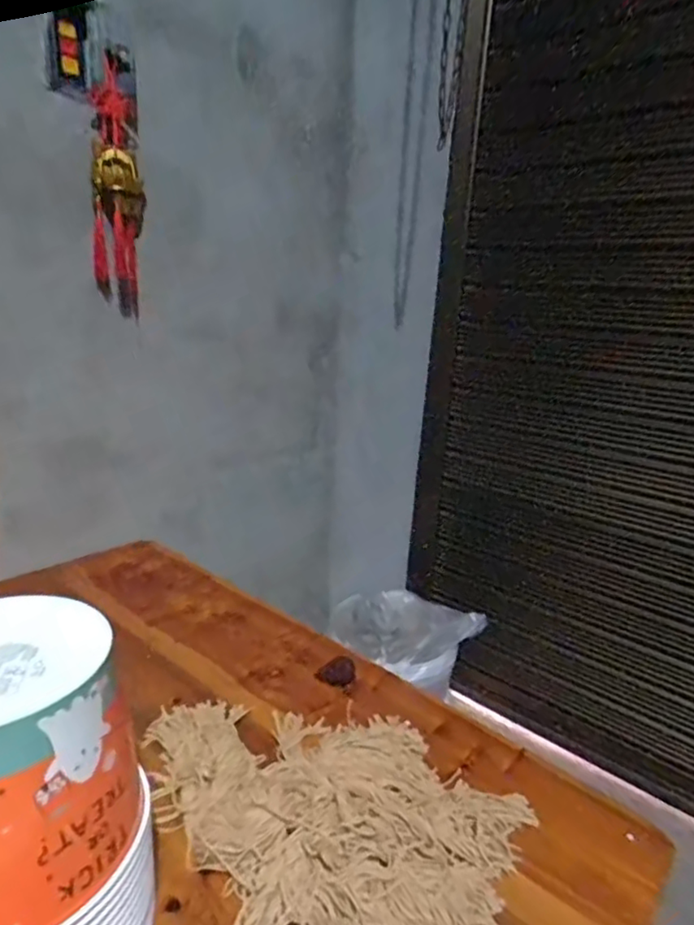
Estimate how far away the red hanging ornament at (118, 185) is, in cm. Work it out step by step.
Edge pixels: (115, 52), (120, 313)
Real size ≈ 38.5 cm
Apparent size = √((120 - 115)² + (313 - 52)²) = 261 px
Focal length ≈ 580 px
Depth = focal length × real size / apparent size = 580 × 38.5 / 261 = 85.6 cm
